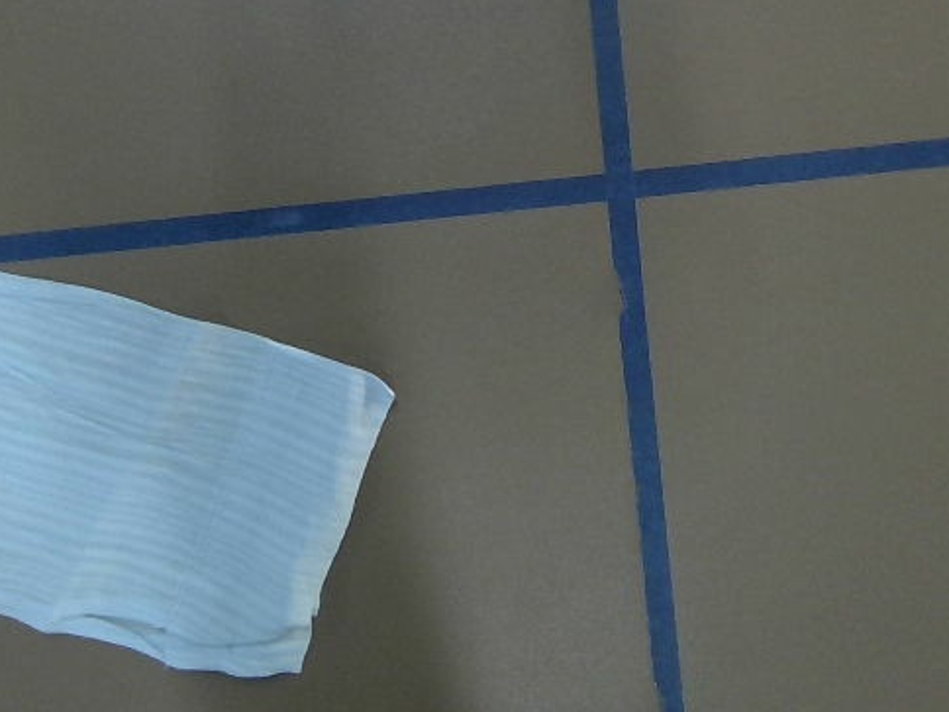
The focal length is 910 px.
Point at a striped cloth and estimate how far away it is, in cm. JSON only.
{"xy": [89, 461], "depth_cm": 33.0}
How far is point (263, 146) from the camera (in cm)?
32.9
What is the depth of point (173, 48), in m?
0.33
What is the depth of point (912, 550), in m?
0.33
